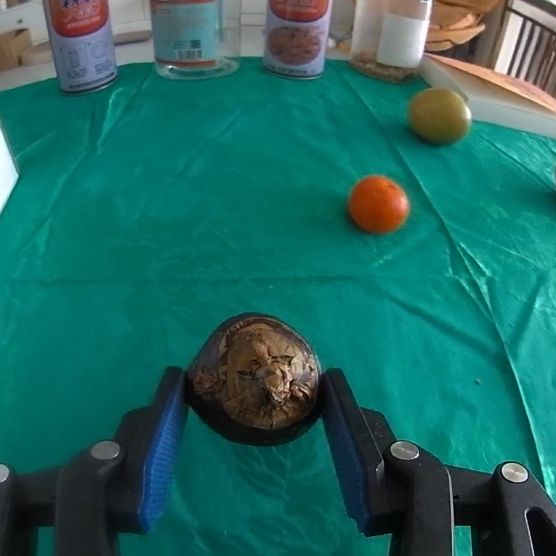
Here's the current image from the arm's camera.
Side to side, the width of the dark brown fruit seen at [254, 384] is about 4.0 centimetres.
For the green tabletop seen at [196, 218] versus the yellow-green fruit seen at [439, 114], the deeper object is the yellow-green fruit.
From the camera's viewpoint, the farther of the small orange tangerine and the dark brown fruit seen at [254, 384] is the small orange tangerine.
